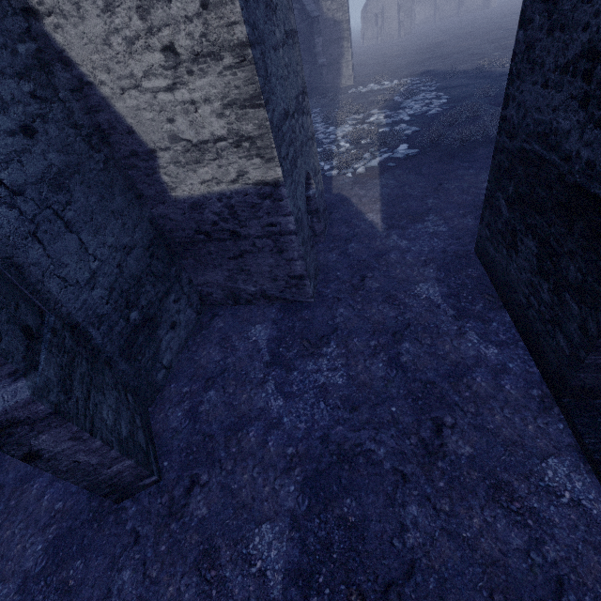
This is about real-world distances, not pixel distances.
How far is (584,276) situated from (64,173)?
6141 millimetres

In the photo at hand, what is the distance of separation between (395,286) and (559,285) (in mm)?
2744

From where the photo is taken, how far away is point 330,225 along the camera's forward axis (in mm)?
8406

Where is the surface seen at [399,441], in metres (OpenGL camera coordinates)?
(1.27, -1.81, -3.86)

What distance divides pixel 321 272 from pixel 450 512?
4.80 metres

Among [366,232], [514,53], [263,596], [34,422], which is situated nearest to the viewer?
[34,422]

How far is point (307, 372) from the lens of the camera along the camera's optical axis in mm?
4945

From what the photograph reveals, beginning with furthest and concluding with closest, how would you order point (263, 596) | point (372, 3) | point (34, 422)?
point (372, 3)
point (263, 596)
point (34, 422)

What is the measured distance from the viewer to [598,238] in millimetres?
2820

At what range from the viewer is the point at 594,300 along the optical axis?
295 centimetres

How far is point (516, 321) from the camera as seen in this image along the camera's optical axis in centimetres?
470

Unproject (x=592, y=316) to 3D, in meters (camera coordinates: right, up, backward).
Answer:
(2.92, -0.16, -3.01)

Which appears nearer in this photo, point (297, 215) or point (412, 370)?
point (412, 370)

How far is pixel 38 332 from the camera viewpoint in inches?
128

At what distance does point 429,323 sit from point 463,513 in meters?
2.75

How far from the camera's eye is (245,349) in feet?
18.4

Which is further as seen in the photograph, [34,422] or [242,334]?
[242,334]

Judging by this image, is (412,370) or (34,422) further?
(412,370)

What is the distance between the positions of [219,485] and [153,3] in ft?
19.1

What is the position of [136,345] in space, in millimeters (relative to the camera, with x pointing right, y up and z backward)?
(-2648, -721, -4855)

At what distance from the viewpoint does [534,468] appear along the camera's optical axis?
132 inches

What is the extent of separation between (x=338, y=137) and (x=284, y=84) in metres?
10.9

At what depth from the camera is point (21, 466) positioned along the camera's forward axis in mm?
4777
